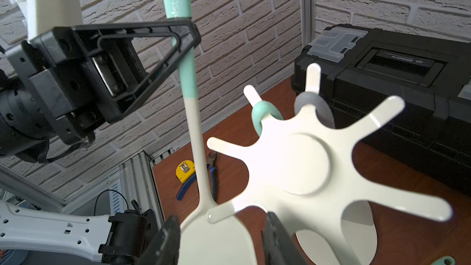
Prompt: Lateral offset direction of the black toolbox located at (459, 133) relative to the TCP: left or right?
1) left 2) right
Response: 2) right

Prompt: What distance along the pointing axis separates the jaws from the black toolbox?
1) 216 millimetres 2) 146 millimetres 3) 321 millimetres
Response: 1) 216 millimetres

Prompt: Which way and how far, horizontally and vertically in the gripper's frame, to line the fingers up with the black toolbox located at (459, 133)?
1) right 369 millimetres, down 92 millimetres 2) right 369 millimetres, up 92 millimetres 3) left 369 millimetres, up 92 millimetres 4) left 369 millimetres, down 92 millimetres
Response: 1) right 369 millimetres, down 92 millimetres

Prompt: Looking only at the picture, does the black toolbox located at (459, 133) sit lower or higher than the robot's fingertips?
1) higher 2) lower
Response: 1) higher

